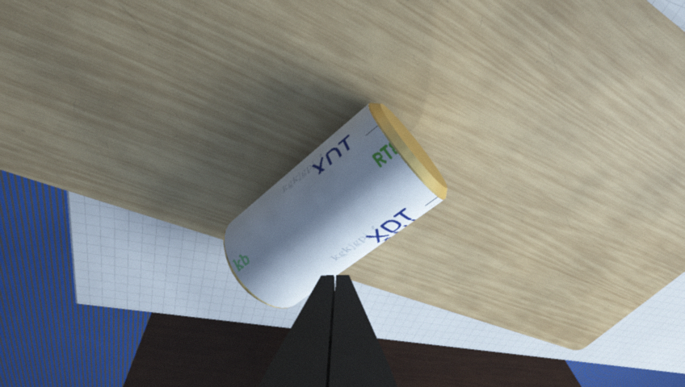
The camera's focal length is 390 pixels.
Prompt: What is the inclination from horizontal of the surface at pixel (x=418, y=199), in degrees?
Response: 13°

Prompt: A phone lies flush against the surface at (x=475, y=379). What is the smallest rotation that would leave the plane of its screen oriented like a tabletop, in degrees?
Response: 90°

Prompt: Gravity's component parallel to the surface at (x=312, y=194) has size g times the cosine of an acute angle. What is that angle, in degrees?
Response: 38°

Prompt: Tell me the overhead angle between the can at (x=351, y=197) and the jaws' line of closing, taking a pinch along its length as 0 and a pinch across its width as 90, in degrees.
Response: 39°

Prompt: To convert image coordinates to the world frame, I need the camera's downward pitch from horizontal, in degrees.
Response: 56°

